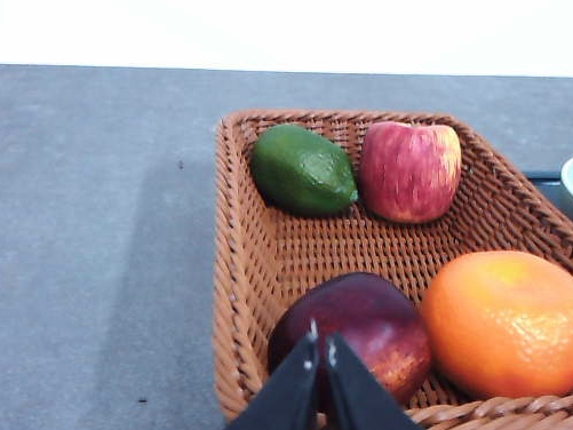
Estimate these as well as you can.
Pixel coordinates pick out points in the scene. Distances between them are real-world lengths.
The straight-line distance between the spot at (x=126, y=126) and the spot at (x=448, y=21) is 0.457 meters.
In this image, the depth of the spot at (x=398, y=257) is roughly 0.340 meters.
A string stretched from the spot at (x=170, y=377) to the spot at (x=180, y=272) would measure 0.086 meters.
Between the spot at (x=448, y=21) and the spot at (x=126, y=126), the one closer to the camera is the spot at (x=126, y=126).
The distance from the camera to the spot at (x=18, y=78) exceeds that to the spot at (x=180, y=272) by 0.305 meters.
